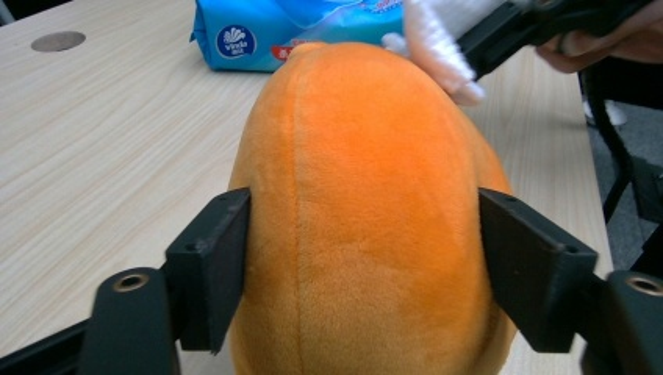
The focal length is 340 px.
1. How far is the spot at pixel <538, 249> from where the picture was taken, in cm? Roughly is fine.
Approximately 7 cm.
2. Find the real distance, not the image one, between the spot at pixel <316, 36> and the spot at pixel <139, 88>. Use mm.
Approximately 163 mm.
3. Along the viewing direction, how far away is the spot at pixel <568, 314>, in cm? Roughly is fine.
Approximately 7 cm.
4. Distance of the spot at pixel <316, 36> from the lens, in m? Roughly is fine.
Approximately 0.29 m.
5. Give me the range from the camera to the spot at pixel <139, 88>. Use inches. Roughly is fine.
Approximately 12 in.
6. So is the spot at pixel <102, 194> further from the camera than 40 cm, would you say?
Nope.
